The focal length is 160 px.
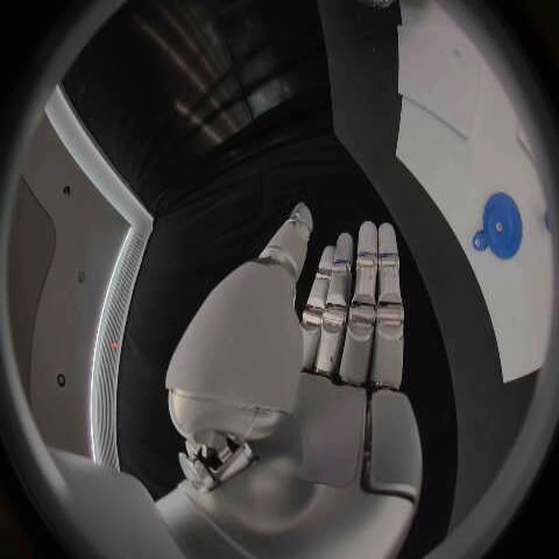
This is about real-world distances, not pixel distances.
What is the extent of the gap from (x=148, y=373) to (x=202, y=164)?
1.377 metres

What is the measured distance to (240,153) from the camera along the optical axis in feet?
3.606

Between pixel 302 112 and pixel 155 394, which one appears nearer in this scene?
pixel 155 394

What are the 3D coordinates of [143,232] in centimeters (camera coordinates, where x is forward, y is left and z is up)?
(116.2, 134.4, 37.1)

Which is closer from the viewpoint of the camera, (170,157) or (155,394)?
(155,394)

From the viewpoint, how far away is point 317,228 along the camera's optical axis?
774mm

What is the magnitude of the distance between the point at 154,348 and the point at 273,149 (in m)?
1.419

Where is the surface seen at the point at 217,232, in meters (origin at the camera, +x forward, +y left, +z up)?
(0.942, 0.417, 0.243)

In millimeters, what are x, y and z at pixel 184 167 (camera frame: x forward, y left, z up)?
(1111, 868, 799)

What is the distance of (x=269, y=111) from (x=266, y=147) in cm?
22.9

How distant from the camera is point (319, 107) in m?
0.872

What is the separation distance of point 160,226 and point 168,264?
0.467 meters

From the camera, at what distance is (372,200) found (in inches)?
29.63

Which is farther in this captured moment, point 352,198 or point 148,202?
point 148,202

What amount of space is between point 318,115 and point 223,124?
727 mm

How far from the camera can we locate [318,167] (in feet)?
2.953

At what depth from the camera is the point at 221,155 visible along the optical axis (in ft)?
3.725

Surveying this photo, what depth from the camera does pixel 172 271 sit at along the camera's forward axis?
0.960 m

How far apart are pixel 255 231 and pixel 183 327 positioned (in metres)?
0.615

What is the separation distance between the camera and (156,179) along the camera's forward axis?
1093 millimetres

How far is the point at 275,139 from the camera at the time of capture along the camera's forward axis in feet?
3.404
